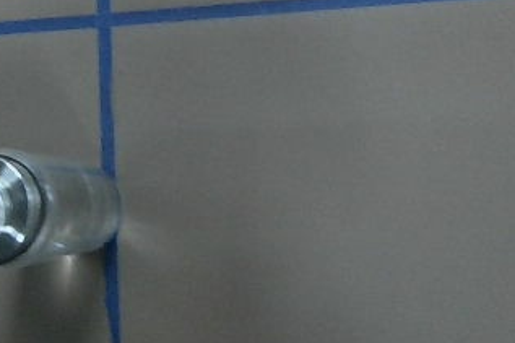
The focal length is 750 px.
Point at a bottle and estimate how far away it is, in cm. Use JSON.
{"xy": [0, 207], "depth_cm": 34.4}
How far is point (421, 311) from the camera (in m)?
0.48
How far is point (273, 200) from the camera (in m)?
0.50
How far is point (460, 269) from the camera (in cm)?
47.8
